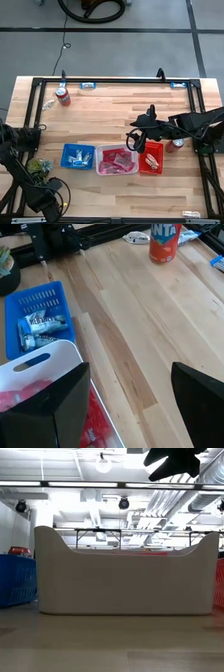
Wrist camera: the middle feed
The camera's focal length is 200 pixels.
Question: gripper to the white tray near (33,370): go left or go right?
Answer: left

Question: Along the gripper's pointing direction, would the white tray near (33,370) lie beyond a 9.1 cm advance?
Answer: Yes.

Question: What's the image-vertical offset of the white tray near (33,370) from the gripper's line in the wrist camera (centimetres)?
Answer: 10.8 down

